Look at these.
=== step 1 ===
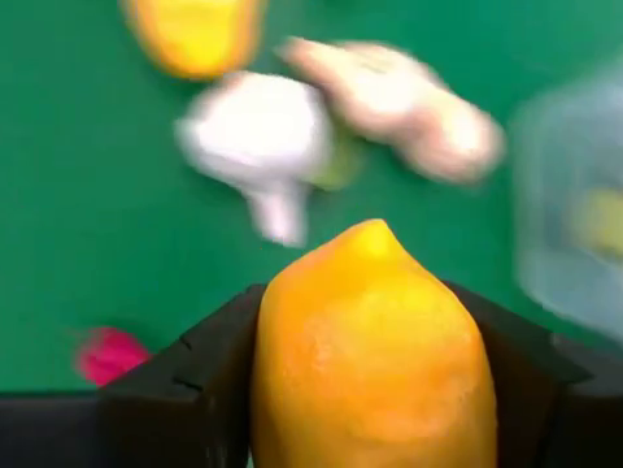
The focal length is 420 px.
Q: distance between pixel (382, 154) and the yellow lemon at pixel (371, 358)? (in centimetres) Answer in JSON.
{"estimate_cm": 19}

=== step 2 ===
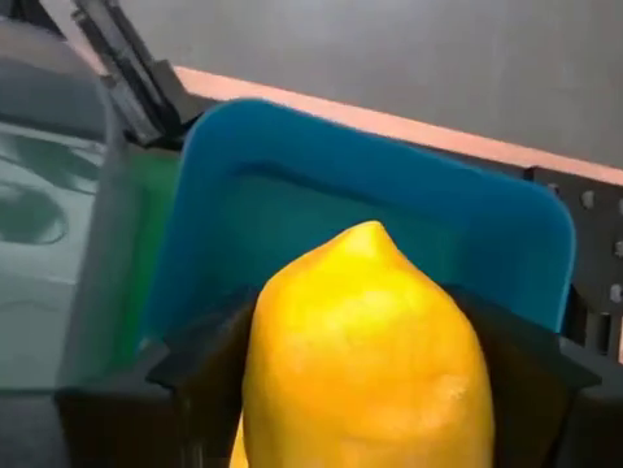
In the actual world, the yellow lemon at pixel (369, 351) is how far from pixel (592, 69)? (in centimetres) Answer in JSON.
{"estimate_cm": 162}

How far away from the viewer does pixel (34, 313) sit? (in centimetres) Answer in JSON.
{"estimate_cm": 18}

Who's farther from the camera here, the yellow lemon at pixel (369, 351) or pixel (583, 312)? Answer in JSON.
{"estimate": "pixel (583, 312)"}

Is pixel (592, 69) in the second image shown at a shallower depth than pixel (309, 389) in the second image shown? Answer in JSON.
{"estimate": false}

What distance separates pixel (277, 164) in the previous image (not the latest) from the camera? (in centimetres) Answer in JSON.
{"estimate_cm": 17}

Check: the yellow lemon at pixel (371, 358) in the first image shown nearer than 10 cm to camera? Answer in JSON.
{"estimate": true}

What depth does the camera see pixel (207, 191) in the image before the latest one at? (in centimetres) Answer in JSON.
{"estimate_cm": 22}

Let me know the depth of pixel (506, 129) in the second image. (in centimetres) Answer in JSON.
{"estimate_cm": 122}

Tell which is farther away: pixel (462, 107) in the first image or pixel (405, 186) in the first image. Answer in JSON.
{"estimate": "pixel (405, 186) in the first image"}

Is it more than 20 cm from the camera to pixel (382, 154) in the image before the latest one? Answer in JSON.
{"estimate": true}

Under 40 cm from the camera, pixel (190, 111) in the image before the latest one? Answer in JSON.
{"estimate": true}

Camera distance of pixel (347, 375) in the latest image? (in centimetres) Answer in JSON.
{"estimate_cm": 7}

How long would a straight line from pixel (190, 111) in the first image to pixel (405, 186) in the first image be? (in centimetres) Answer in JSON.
{"estimate_cm": 13}

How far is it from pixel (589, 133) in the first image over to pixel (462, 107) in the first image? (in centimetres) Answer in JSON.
{"estimate_cm": 12}

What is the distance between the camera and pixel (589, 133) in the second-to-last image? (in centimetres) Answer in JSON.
{"estimate_cm": 28}

